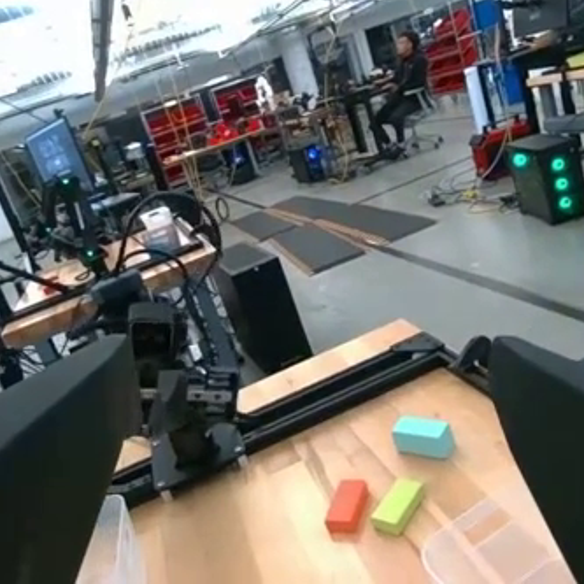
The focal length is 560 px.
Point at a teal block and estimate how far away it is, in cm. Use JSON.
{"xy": [420, 435], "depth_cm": 62.8}
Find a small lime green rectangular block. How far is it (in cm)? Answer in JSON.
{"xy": [400, 502], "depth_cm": 56.1}
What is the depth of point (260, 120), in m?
5.710
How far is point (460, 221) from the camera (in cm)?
409.0
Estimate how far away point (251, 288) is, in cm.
262.8
